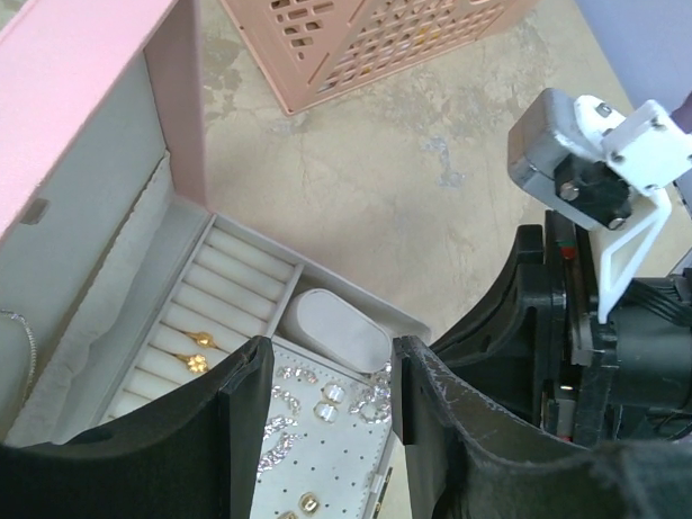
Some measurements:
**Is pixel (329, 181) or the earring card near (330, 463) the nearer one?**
The earring card near (330, 463).

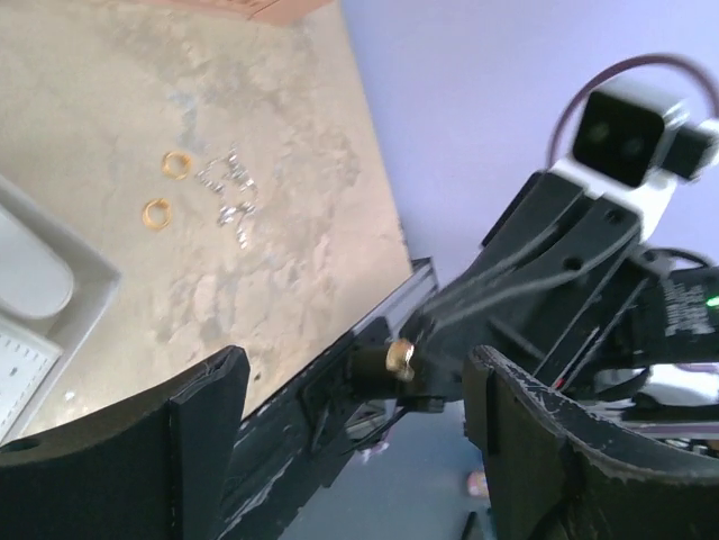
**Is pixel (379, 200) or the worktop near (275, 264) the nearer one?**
The worktop near (275, 264).

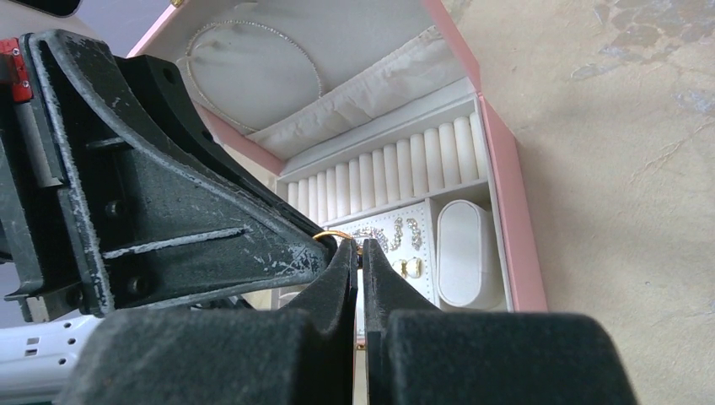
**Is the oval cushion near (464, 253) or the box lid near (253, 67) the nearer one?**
The oval cushion.

